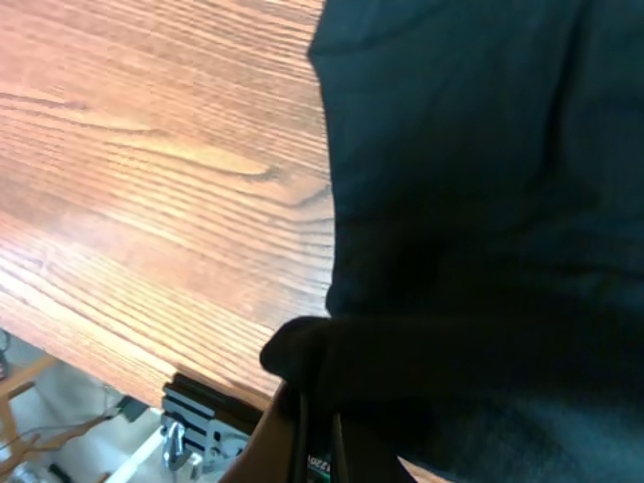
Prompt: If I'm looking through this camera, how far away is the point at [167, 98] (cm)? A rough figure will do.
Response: Roughly 28 cm

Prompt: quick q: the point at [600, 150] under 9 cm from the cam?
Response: No

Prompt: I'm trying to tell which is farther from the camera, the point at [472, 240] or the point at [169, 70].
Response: The point at [169, 70]

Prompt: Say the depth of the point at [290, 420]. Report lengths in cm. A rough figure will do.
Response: Roughly 7 cm

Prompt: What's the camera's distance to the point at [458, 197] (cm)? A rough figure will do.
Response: Roughly 23 cm

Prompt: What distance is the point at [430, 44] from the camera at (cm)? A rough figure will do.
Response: Roughly 22 cm

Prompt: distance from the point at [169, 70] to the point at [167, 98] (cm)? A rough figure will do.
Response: Roughly 2 cm

